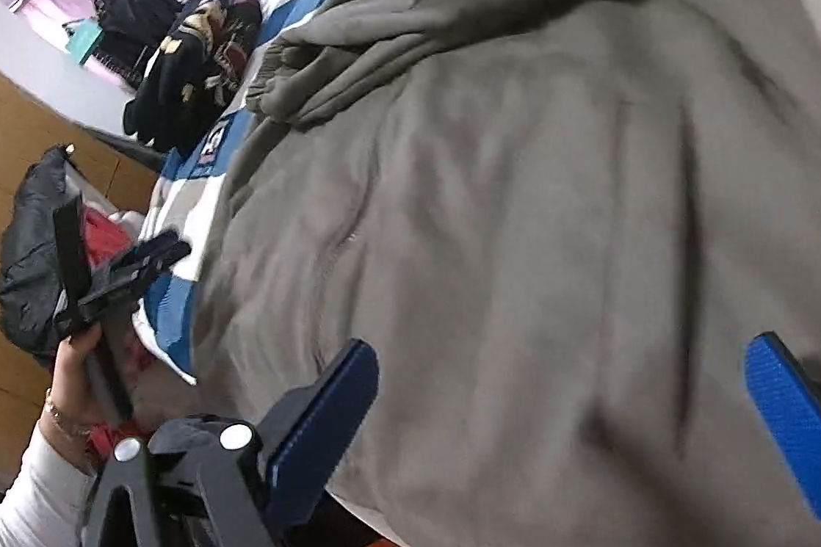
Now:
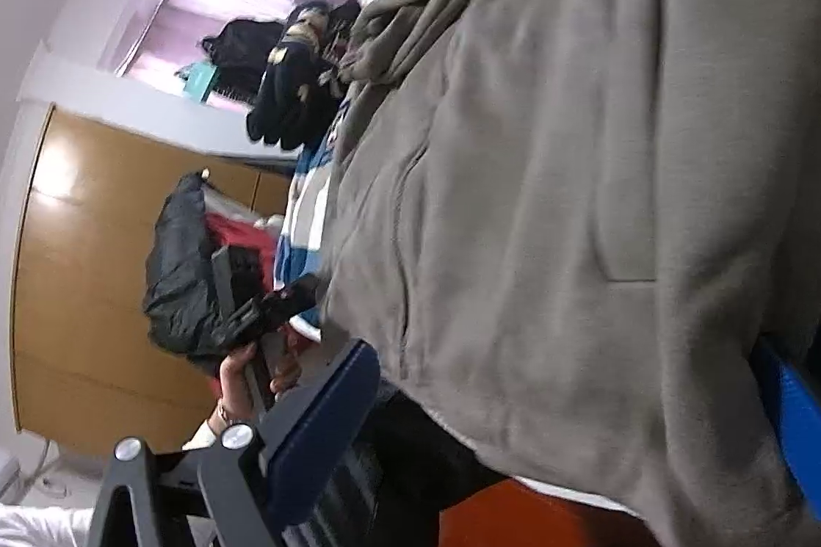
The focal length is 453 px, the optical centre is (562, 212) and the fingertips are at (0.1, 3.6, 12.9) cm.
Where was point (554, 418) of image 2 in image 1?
out of view
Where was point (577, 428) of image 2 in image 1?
out of view
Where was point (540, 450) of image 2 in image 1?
out of view
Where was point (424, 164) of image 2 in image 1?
[357, 264]
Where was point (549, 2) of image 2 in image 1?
[529, 126]
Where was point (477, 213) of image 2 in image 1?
[438, 344]
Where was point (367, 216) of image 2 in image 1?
[274, 291]
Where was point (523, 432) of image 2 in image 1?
out of view
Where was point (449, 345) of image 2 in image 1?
[401, 475]
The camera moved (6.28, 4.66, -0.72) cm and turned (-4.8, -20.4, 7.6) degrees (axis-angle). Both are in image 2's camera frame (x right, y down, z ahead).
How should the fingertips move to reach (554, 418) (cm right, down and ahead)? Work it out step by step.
Same point in image 1: out of view, so can't triangulate
Estimated depth ≈ 14.7 cm
Right of the camera ≈ -0.3 cm
Down from the camera ≈ 7.2 cm
Offset = (right, down, depth) - fingertips = (-0.3, 7.2, 14.7) - (0.1, 3.6, 12.9) = (-0.4, 3.6, 1.8) cm
Would closing now pinch that exact spot? no
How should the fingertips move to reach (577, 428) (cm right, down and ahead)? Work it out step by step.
Same point in image 1: out of view, so can't triangulate
Estimated depth ≈ 13.9 cm
Right of the camera ≈ 0.5 cm
Down from the camera ≈ 7.2 cm
Offset = (right, down, depth) - fingertips = (0.5, 7.2, 13.9) - (0.1, 3.6, 12.9) = (0.4, 3.6, 1.0) cm
Would closing now pinch that exact spot? no
